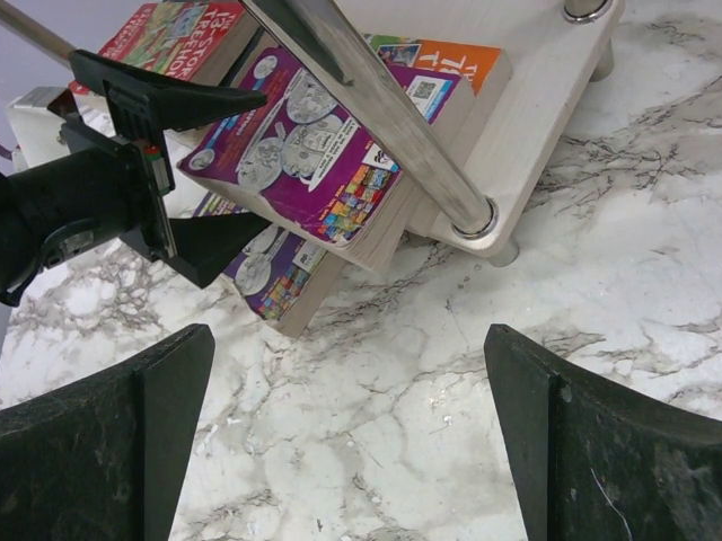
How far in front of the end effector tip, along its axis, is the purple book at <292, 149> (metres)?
0.199
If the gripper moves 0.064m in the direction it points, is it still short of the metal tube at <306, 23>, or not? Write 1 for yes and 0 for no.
1
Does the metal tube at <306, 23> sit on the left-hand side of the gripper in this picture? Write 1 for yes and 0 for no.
1
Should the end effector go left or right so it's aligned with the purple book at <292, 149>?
left
